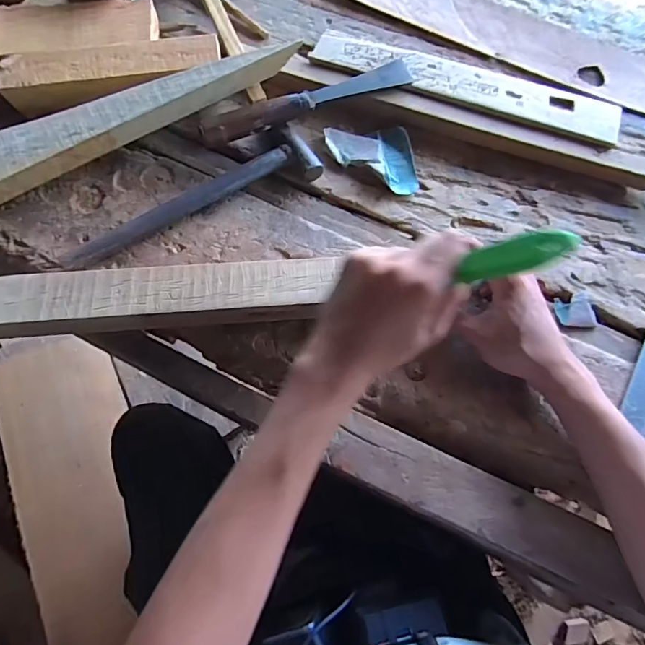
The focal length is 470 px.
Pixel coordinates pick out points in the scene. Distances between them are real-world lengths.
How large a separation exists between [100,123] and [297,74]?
212mm

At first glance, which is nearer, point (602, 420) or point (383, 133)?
point (602, 420)

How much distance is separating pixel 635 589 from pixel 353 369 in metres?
0.27

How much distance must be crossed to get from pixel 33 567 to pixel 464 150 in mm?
975

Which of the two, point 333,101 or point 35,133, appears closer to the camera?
point 35,133

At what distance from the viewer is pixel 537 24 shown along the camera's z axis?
1.845ft

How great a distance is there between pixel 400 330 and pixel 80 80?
0.42 m

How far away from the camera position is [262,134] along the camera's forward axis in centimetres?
50.8

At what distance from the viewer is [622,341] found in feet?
1.50

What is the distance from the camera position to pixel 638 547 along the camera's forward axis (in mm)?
363

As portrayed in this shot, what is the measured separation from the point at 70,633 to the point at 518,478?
0.84m

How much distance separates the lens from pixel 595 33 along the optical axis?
56.0 cm

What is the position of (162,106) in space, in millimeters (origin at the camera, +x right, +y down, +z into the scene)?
(-161, -219, 460)

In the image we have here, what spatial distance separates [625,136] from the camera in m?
0.53

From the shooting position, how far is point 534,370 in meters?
0.40

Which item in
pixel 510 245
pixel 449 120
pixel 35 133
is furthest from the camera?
pixel 449 120

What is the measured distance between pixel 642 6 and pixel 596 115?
0.92 meters

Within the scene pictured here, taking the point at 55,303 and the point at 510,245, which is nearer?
the point at 510,245

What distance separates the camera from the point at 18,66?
0.47 m

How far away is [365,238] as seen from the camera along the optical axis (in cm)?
48.7

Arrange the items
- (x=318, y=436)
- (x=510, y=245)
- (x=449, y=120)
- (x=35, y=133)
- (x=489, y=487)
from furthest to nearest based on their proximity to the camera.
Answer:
(x=449, y=120) → (x=35, y=133) → (x=489, y=487) → (x=318, y=436) → (x=510, y=245)

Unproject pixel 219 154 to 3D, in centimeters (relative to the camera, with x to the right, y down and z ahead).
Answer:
(-11.4, -18.9, 51.3)

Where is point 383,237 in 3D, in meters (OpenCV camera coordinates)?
(0.064, -0.090, 0.487)
